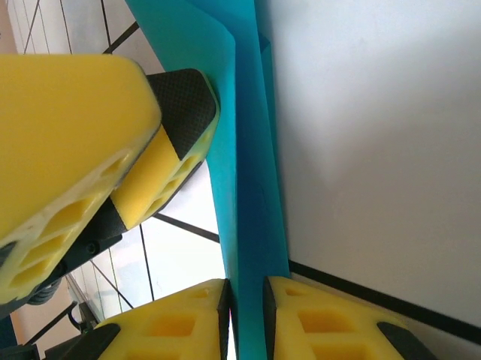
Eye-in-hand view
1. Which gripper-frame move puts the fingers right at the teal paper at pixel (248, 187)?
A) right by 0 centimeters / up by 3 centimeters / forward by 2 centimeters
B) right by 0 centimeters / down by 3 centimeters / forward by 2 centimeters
A
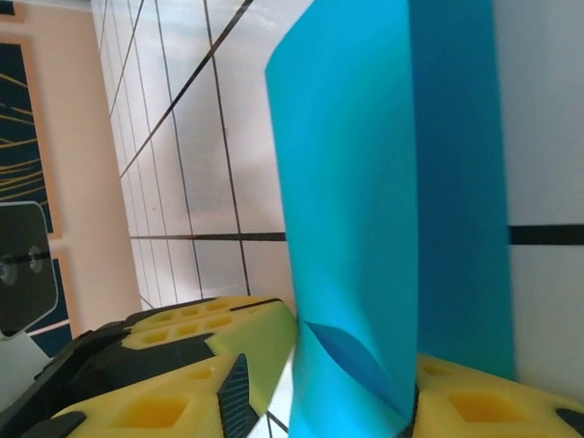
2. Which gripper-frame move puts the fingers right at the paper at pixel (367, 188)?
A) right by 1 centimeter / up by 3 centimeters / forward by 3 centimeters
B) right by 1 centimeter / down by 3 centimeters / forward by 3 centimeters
A
